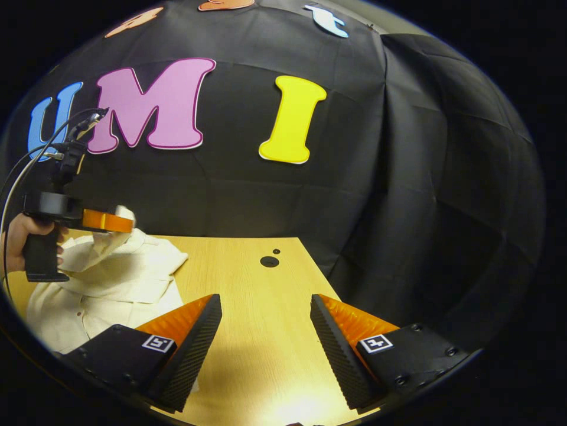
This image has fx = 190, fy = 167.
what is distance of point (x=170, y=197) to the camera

496 mm

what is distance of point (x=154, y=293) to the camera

295 mm

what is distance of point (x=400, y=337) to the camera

62 mm

